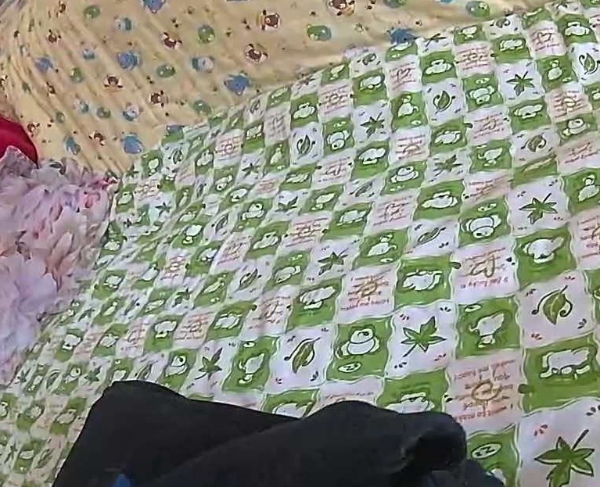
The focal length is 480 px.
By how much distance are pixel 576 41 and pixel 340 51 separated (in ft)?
0.928

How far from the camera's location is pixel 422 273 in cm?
30.9

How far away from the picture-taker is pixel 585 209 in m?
0.277

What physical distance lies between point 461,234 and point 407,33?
12.82 inches

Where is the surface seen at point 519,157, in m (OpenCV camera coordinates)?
(0.180, -0.079, 0.368)

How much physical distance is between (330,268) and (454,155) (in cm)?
15.9

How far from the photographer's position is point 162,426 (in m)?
0.224

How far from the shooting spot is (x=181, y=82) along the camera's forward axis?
2.135ft

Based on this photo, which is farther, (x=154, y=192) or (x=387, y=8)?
(x=154, y=192)

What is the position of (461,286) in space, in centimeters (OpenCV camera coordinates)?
(10.0, 2.4, 28.6)

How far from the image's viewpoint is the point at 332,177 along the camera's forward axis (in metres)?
0.483

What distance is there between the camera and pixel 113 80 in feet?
2.166

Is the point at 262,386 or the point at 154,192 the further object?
the point at 154,192

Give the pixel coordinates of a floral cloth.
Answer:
[12,273]

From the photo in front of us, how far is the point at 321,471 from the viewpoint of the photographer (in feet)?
0.465

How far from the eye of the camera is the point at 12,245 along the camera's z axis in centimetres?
63.4

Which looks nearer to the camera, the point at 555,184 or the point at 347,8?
the point at 555,184

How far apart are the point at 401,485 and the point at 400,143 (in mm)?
382
